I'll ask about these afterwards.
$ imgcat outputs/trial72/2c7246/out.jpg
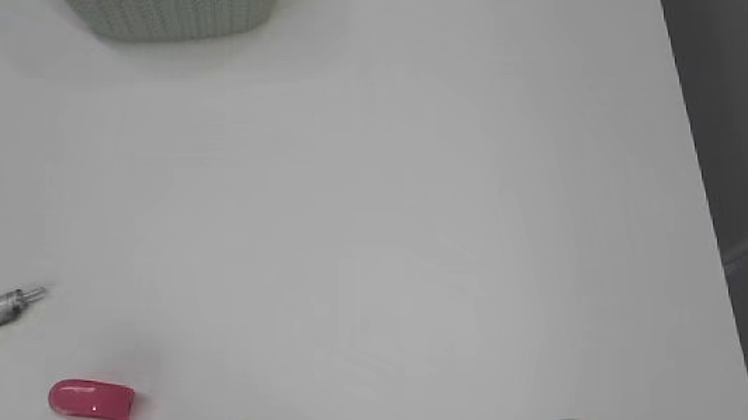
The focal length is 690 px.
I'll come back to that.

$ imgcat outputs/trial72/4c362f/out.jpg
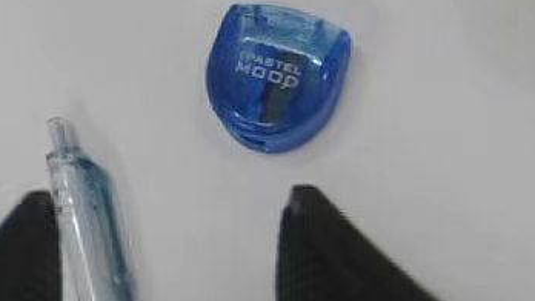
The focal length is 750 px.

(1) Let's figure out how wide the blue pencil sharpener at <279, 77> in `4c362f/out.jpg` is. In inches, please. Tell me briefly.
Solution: Looks like 1.5 inches.
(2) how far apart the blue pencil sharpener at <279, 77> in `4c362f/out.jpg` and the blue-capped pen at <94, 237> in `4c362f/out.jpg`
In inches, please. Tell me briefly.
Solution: Straight line: 2.7 inches.
